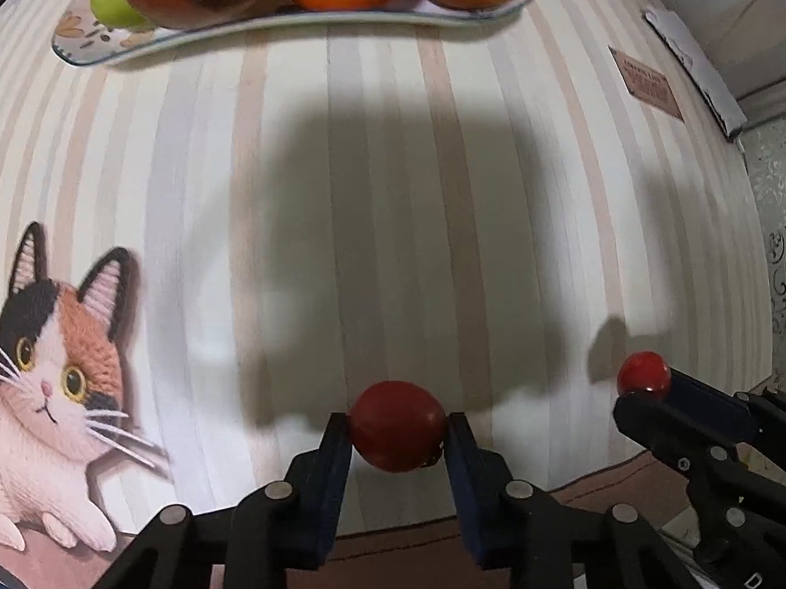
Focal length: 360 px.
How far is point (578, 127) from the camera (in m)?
0.157
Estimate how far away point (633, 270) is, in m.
0.163
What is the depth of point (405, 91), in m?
0.138
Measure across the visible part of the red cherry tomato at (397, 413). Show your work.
True size ≈ 3.1 cm
Endpoints: (397, 380), (397, 473)
Apparent size = 473 - 380 = 93 px
